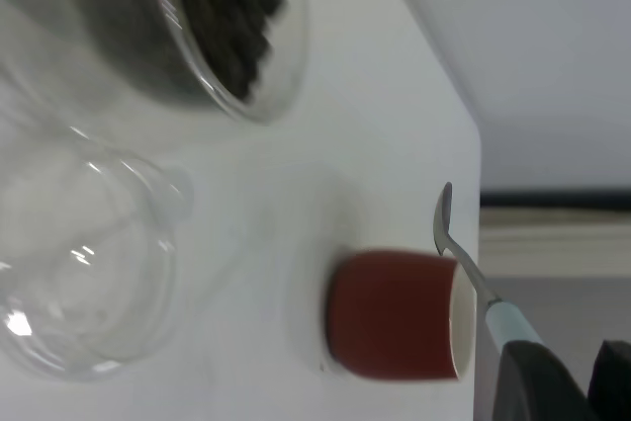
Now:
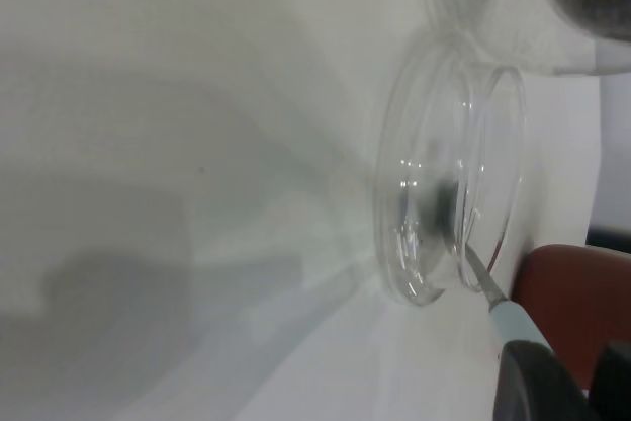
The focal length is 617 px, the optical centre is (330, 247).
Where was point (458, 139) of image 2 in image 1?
[134, 212]
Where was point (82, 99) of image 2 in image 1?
out of view
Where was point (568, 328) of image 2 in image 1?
[373, 332]
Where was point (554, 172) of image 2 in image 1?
[374, 178]
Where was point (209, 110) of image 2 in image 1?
out of view
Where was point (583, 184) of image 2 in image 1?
[448, 170]
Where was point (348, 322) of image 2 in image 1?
out of view
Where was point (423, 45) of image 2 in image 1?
[15, 159]
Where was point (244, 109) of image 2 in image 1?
out of view
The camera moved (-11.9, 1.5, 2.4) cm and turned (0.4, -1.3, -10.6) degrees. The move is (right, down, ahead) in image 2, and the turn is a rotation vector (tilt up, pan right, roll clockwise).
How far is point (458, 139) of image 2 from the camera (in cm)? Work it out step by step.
In image 1: (134, 212)
Lens distortion: small
Without the rotation = (134, 212) rotated by (-0.4, 1.3, 10.6) degrees = (159, 183)
Shift in x = 159 - 458 = -299 px
Pixels from centre = 159 - 330 = -171 px
Depth = (focal length · move right - pixels from centre · move ahead) / shift = (617 · (-11.9) - (-171) · 2.4) / (-299) = (-7342.3 - (-410.4)) / (-299) = -6931.9 / (-299) = 23.2 cm
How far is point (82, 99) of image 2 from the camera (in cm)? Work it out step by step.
In image 1: out of view, so can't triangulate
Depth ≈ 8.1 cm
